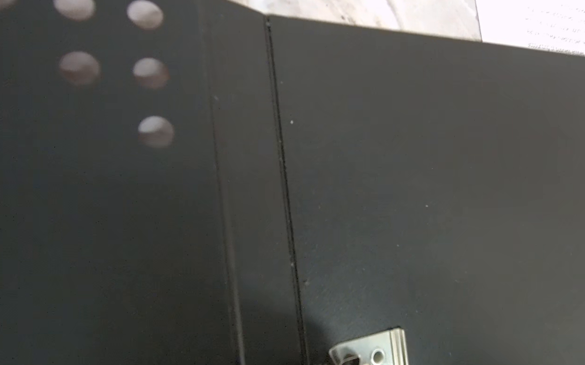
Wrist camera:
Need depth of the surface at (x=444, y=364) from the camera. 4.1 inches
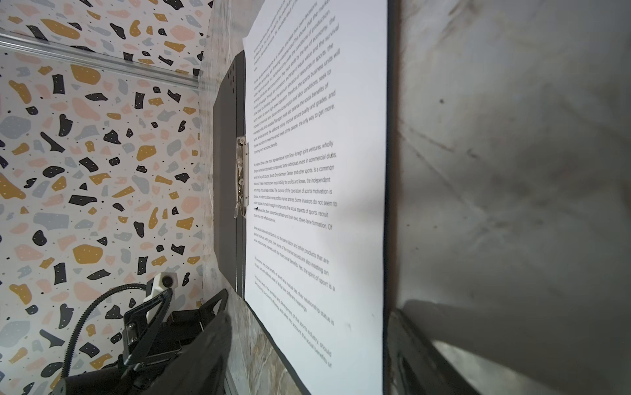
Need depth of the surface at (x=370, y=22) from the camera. 4.1 inches
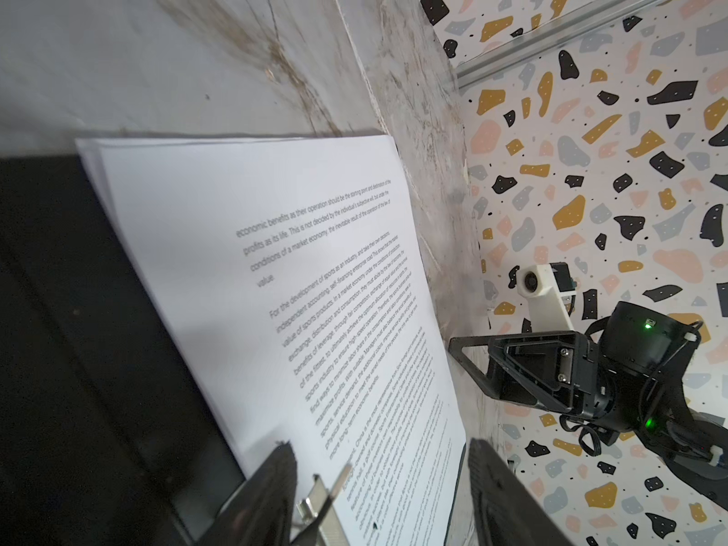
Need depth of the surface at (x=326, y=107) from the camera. 7.3 inches
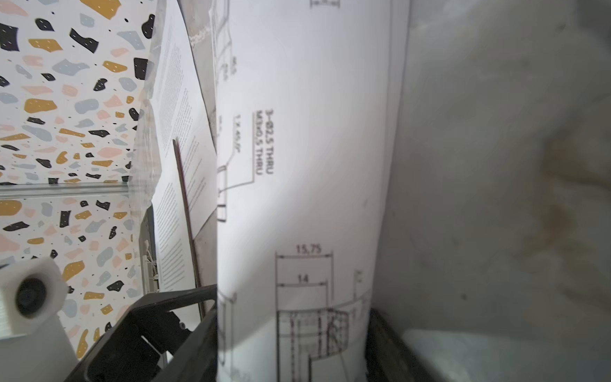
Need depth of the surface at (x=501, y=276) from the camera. 2.7 inches
